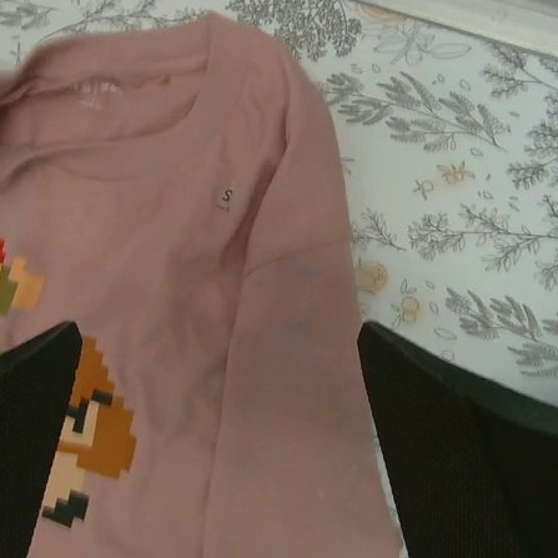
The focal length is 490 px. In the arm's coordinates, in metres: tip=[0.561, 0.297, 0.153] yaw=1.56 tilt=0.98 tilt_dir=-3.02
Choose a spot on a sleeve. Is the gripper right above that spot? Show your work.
Sleeve: at (295, 494)
Spot straight below the gripper: (264, 325)
Gap right in the picture ≈ 0.016 m
Gap up in the picture ≈ -0.093 m
Picture right, in the arm's axes = (cos(yaw), sin(yaw)) = (cos(1.56), sin(1.56)) = (0.011, 1.000)
Picture up, in the arm's axes = (-sin(yaw), cos(yaw)) = (-1.000, 0.011)
Move = gap right × picture right + gap up × picture up = 0.016 × (0.011, 1.000) + (-0.093) × (-1.000, 0.011) = (0.093, 0.015) m
Target = tip + move = (0.561, 0.297) + (0.093, 0.015) = (0.654, 0.312) m
Length of the move = √(0.093² + 0.015²) = 0.094 m
Lined up (within 0.02 m)? 0.094 ≥ 0.02, so no
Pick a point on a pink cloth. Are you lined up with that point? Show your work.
Pink cloth: at (151, 172)
Spot straight below the gripper: (264, 325)
Gap right in the picture ≈ -0.066 m
Gap up in the picture ≈ 0.089 m
Picture right, in the arm's axes = (cos(yaw), sin(yaw)) = (cos(1.56), sin(1.56)) = (0.011, 1.000)
Picture up, in the arm's axes = (-sin(yaw), cos(yaw)) = (-1.000, 0.011)
Move = gap right × picture right + gap up × picture up = -0.066 × (0.011, 1.000) + 0.089 × (-1.000, 0.011) = (-0.090, -0.065) m
Target = tip + move = (0.561, 0.297) + (-0.090, -0.065) = (0.471, 0.232) m
Length of the move = √((-0.090)² + (-0.065)²) = 0.111 m
Lined up (within 0.02 m)? 0.111 ≥ 0.02, so no
